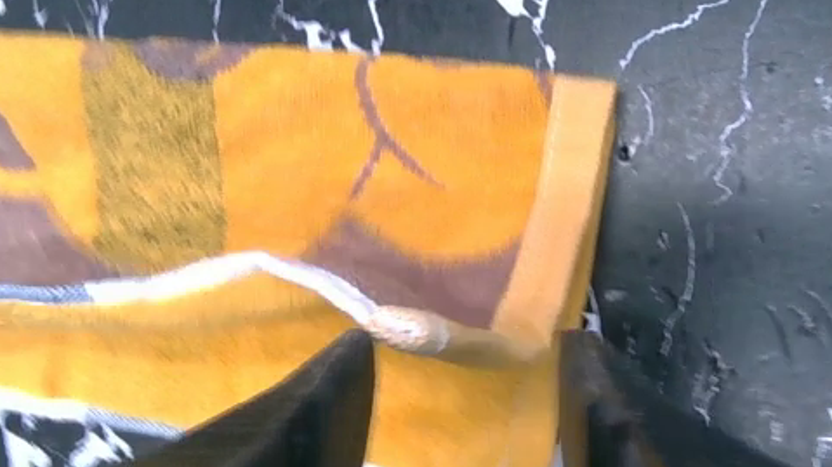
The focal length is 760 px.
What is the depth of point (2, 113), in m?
0.249
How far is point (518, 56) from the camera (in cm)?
21.4
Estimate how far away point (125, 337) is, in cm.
24.5
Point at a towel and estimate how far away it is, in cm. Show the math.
Location: (37, 188)
Endpoints: (132, 418), (198, 43)
Size in the image = sqrt((198 - 132)**2 + (418 - 43)**2) = 381 px
Actual size ~ 12.6 cm
Depth = focal length * actual size / size in the image = 760 * 12.6 / 381 = 25.1 cm
